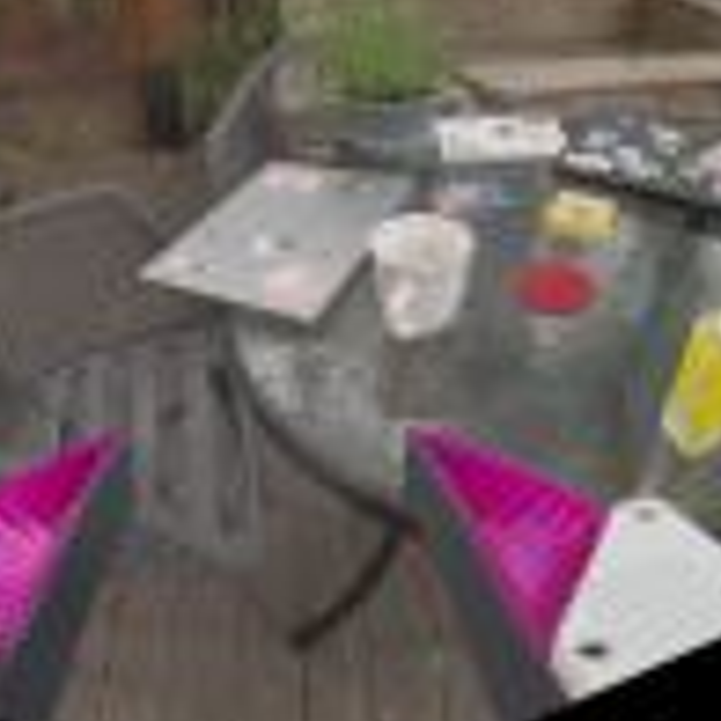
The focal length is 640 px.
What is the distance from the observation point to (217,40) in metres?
3.198

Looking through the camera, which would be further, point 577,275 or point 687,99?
point 687,99

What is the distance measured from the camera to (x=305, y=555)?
56.73 inches

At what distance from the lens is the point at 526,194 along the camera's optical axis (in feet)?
2.717

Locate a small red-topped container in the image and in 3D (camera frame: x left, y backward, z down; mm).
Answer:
(562,290), at (-219, -671, -66)

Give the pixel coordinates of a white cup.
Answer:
(430, 268)

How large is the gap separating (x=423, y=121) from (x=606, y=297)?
1.237 ft

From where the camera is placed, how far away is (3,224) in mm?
918

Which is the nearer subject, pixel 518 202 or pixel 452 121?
pixel 518 202

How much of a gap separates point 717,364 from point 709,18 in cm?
314.7

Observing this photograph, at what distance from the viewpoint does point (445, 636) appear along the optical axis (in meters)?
1.293

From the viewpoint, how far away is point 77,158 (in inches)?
118.71

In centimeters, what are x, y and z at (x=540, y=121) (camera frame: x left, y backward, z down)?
(-31.3, -99.8, -38.2)

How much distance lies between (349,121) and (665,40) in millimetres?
3248

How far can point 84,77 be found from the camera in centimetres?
325.2

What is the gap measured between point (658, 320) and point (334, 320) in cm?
34.1

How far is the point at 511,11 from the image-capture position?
3318mm

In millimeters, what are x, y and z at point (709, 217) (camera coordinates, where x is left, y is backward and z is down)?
(-474, -756, -157)

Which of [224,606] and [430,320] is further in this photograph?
[224,606]
